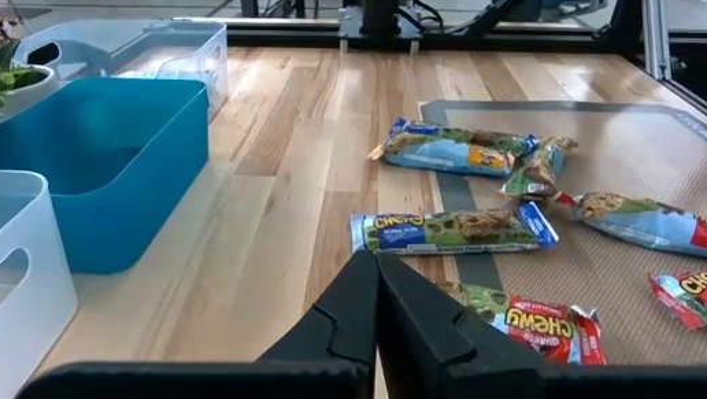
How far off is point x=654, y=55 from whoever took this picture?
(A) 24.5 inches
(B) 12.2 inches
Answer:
A
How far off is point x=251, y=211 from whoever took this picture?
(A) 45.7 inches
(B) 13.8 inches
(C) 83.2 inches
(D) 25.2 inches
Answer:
B
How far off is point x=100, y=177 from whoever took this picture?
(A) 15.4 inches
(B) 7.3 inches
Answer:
A
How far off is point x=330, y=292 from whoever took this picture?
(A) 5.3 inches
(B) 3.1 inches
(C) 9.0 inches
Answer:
B
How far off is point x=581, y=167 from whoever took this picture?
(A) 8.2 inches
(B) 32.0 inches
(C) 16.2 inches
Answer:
C
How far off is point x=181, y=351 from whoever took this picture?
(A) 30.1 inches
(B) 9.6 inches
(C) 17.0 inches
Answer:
B
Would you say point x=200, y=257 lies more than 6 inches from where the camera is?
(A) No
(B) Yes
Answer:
B
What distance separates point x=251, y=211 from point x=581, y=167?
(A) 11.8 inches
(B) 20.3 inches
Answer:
A
